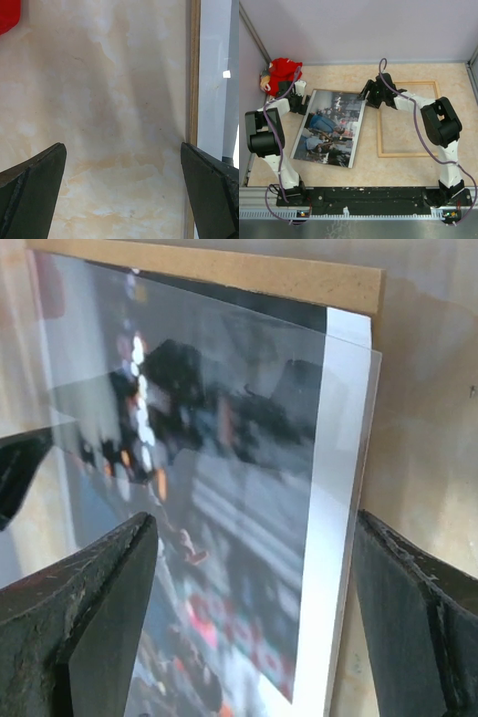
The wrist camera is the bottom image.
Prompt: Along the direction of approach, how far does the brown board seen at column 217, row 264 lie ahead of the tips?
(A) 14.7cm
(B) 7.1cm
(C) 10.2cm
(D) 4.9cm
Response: C

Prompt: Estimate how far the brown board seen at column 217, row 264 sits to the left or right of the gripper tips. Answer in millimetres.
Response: 15mm to the left.

